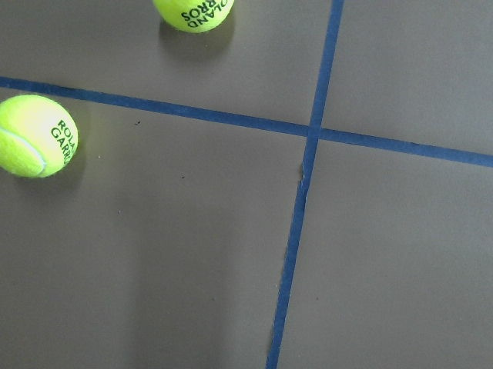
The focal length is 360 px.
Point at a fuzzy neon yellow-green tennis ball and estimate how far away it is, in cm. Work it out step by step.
Pixel: (38, 131)
Endpoints: (38, 96), (38, 177)
Apparent size = 177 − 96 = 81 px
True size ≈ 6.5 cm
Depth = focal length × true size / apparent size = 360 × 6.5 / 81 = 28.9 cm
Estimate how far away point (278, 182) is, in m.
0.320
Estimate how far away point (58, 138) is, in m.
0.284
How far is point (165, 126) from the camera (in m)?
0.326
